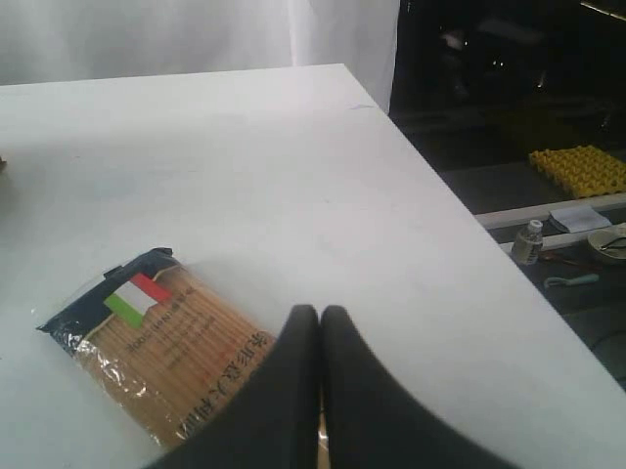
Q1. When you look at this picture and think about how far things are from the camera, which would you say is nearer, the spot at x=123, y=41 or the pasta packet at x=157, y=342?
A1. The pasta packet at x=157, y=342 is closer.

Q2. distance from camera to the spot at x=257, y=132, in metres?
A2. Somewhere near 0.567 metres.

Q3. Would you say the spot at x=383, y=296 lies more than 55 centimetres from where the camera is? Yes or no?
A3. No.

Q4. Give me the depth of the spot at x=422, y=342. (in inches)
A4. It's roughly 12.8 inches from the lens.

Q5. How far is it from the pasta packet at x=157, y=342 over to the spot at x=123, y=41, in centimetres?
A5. 59.4 centimetres

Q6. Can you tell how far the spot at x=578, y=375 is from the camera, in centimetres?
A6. Looks like 31.0 centimetres.

